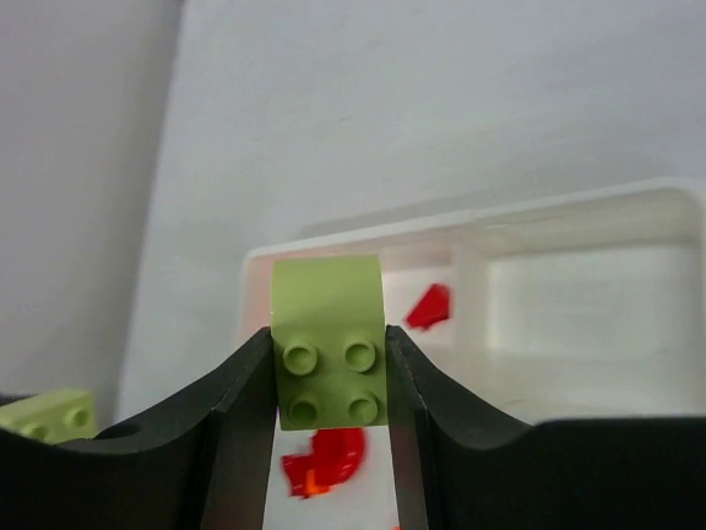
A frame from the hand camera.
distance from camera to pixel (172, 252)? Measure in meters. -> 0.608m
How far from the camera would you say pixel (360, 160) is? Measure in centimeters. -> 38.6cm
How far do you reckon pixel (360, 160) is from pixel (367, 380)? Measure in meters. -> 0.279m
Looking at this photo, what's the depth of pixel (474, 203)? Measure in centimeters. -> 30.5cm
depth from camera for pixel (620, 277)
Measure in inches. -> 9.3in
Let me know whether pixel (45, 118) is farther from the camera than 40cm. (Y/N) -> Y
